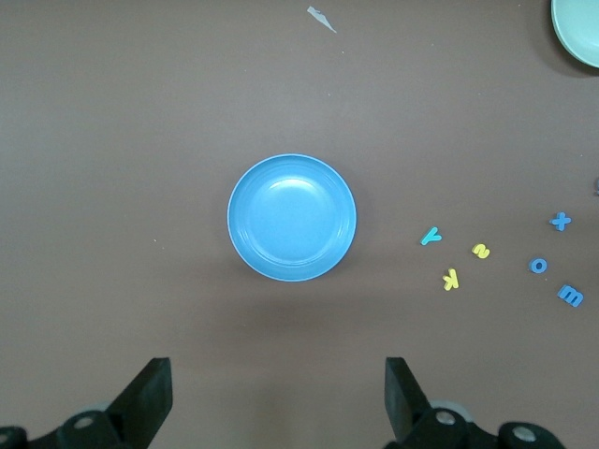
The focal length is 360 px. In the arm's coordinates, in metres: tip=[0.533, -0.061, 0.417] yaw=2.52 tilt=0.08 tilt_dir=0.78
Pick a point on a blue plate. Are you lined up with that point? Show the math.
Blue plate: pixel (292, 206)
Spot straight below the gripper: (299, 222)
Error right in the picture ≈ -0.011 m
Error up in the picture ≈ 0.027 m
Picture right, in the arm's axes = (cos(yaw), sin(yaw)) = (cos(2.52), sin(2.52)) = (-0.813, 0.582)
Picture up, in the arm's axes = (-sin(yaw), cos(yaw)) = (-0.582, -0.813)
Move = error right × picture right + error up × picture up = -0.011 × (-0.813, 0.582) + 0.027 × (-0.582, -0.813) = (-0.007, -0.028) m
Goal = tip + move = (0.533, -0.061) + (-0.007, -0.028) = (0.526, -0.089) m
Distance to move = √((-0.007)² + (-0.028)²) = 0.029 m
Lined up (within 0.02 m)? 0.029 ≥ 0.02, so no
